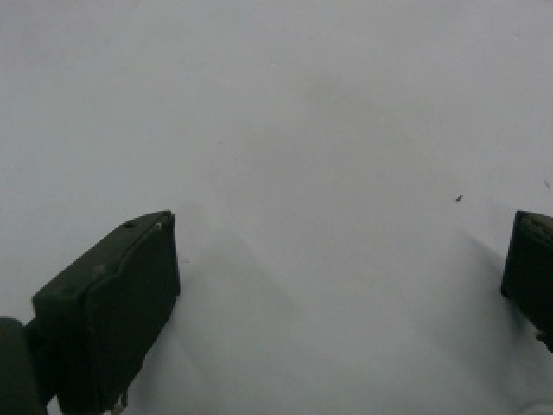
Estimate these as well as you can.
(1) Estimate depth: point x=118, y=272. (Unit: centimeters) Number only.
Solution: 6.7
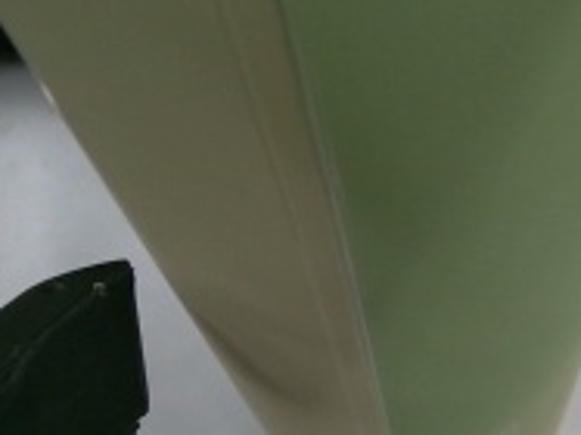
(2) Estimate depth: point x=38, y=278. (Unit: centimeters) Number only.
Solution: 25.8
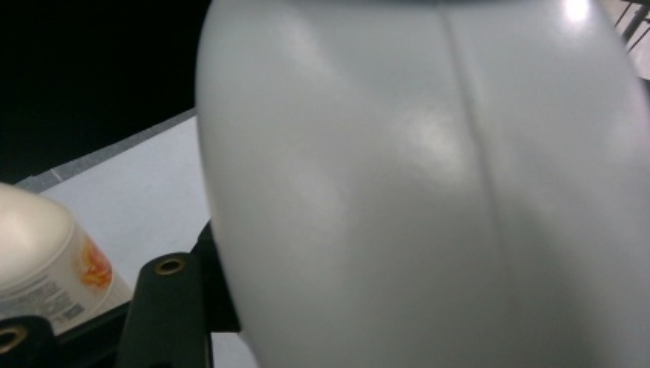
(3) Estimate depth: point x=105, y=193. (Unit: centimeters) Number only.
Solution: 40.9
